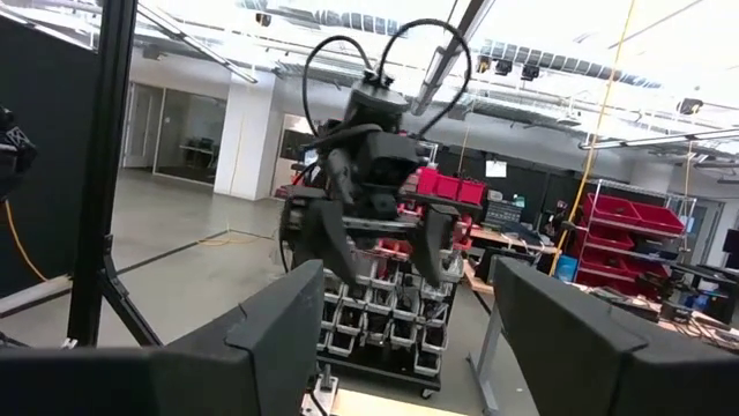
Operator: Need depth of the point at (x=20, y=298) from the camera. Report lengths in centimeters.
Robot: approximately 233.4 cm
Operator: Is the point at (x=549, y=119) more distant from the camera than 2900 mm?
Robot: yes
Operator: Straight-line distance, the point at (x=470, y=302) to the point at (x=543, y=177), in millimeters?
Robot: approximately 2050 mm
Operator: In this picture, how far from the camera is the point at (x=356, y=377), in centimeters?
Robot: approximately 231.2 cm
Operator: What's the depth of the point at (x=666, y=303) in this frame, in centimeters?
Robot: approximately 231.9 cm
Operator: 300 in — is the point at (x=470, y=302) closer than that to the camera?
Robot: yes
